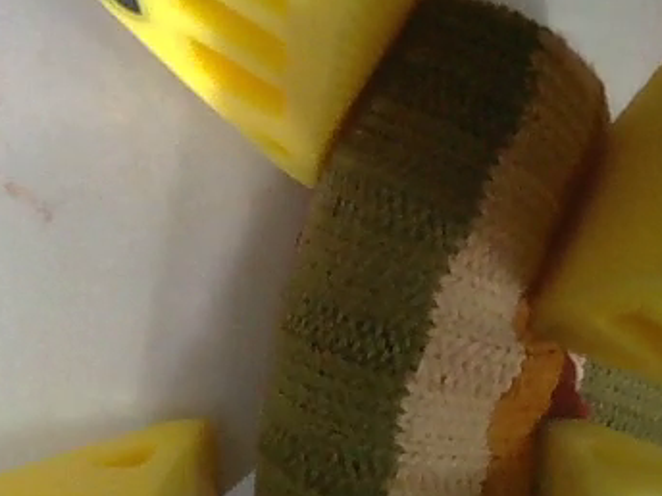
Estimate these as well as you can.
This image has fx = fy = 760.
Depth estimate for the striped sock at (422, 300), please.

Approximately 7.4 centimeters.

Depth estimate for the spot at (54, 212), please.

Approximately 9.1 centimeters.

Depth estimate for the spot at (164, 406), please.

Approximately 9.7 centimeters.

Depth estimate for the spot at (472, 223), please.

Approximately 7.4 centimeters.

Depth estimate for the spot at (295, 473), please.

Approximately 7.8 centimeters.

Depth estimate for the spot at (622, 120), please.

Approximately 8.3 centimeters.

